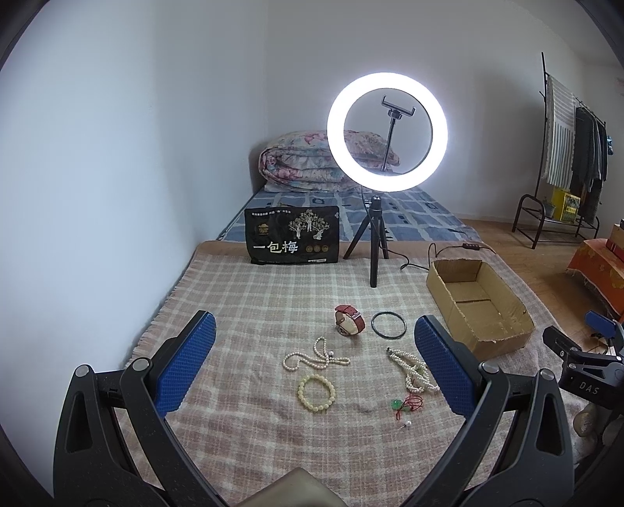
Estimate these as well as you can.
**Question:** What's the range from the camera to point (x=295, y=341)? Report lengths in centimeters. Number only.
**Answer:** 40.1

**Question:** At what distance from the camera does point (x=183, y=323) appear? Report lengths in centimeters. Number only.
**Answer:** 41.7

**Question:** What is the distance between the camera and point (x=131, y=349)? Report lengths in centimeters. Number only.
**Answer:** 34.0

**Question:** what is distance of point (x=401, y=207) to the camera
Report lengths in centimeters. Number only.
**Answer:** 106.6

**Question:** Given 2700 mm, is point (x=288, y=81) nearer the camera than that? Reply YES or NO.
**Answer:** YES.

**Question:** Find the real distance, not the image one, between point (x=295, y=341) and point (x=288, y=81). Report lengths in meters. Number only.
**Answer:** 1.620

